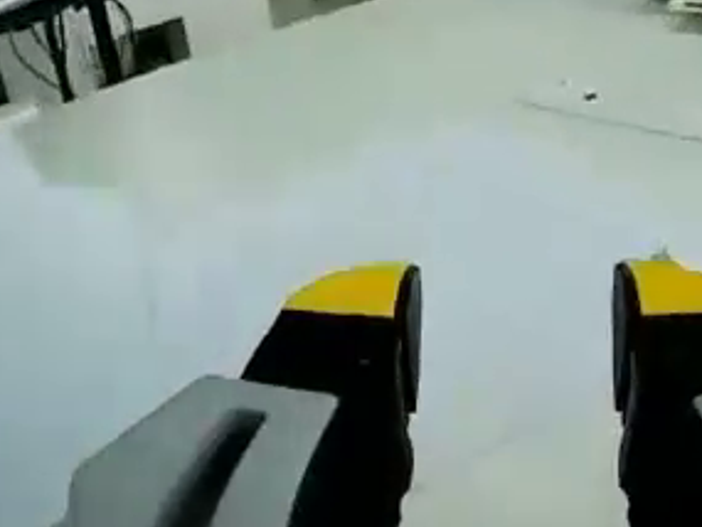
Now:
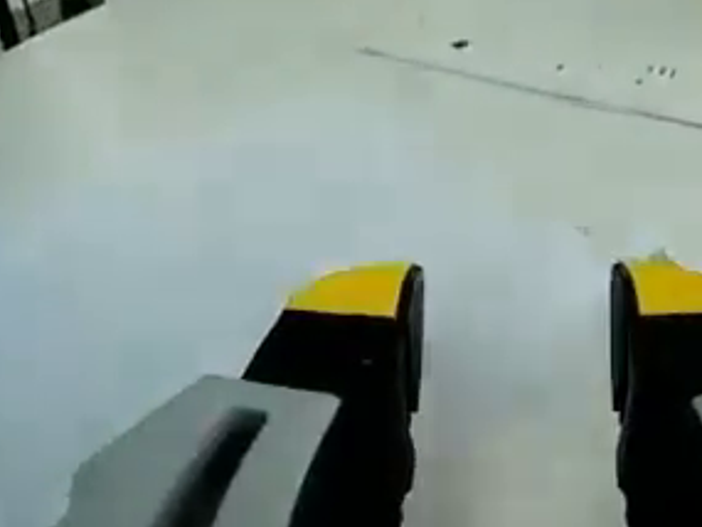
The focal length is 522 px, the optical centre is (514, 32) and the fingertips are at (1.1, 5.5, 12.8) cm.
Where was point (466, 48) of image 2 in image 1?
[594, 100]
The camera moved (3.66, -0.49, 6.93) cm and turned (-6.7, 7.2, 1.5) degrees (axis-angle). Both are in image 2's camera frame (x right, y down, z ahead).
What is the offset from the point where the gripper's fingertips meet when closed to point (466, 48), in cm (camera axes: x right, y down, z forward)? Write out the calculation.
In image 1: (594, 100)
Lens distortion: small
With the camera's turn undone = (594, 100) rotated by (6.7, -7.2, -1.5) degrees = (528, 37)
Parallax in x = 528 - 466 = 62 px
Pixels from centre = 528 - 514 = 14 px
Depth = (focal length * move right - pixels from centre * move ahead) / parallax = (522 * 3.66 - 14 * 6.93) / 62 = (1910.52 - 97.02) / 62 = 1813.5 / 62 = 29.2 cm
Right of the camera = (x - centre x) * depth / focal length = (466 - 514) * 29.2 / 522 = -2.7 cm
Down from the camera = (y - centre y) * depth / focal length = (48 - 32) * 29.2 / 522 = 0.9 cm
Offset = (right, down, depth) - fingertips = (-2.7, 0.9, 29.2) - (1.1, 5.5, 12.8) = (-3.8, -4.6, 16.4) cm
Between the fingers? no
